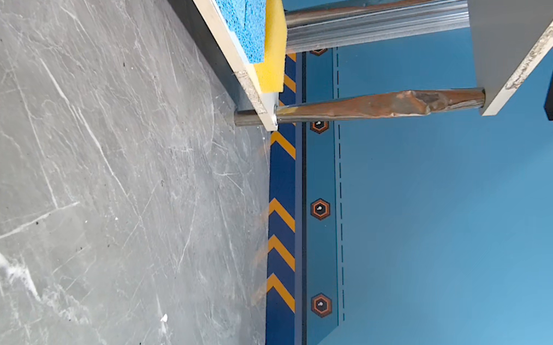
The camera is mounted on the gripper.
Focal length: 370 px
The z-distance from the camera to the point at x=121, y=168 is 11 in.
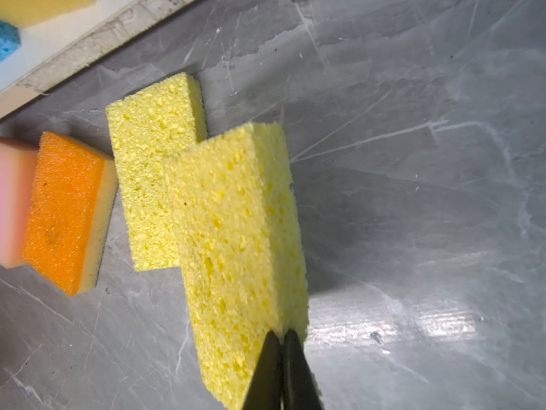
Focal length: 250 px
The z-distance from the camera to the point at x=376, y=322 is 6 in.
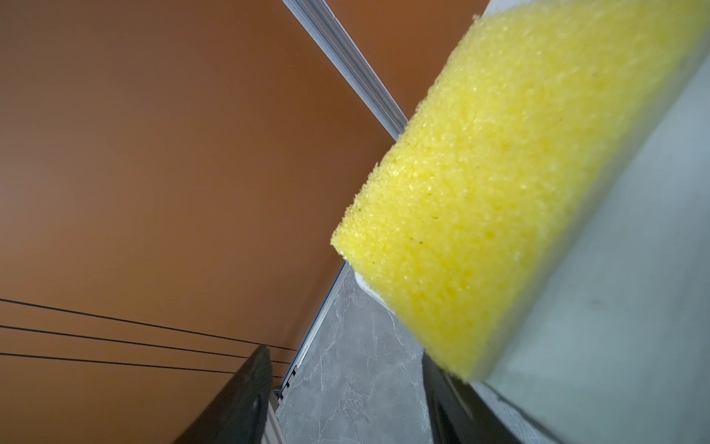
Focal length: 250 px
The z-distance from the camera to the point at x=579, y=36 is 3 in.
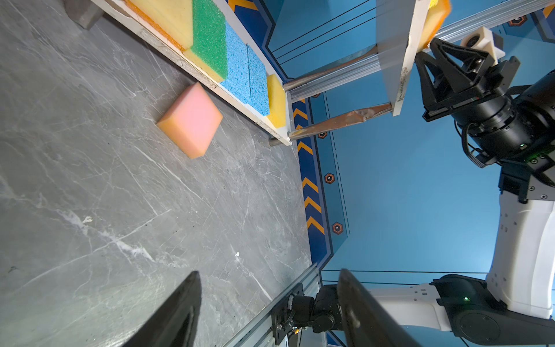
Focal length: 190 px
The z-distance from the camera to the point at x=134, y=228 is 9 in.
